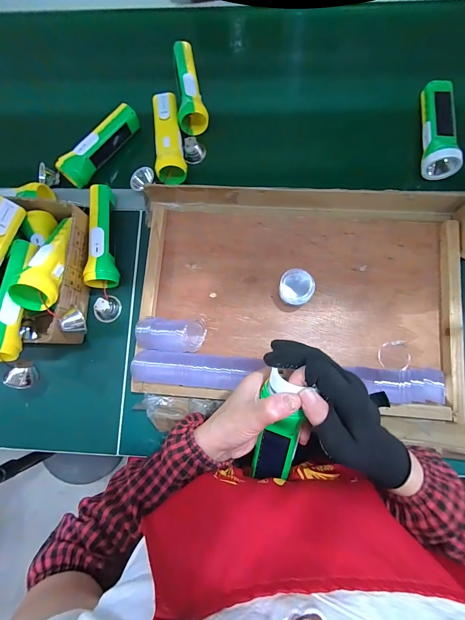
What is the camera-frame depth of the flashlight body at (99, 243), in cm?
46.0
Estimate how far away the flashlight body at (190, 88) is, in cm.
51.0
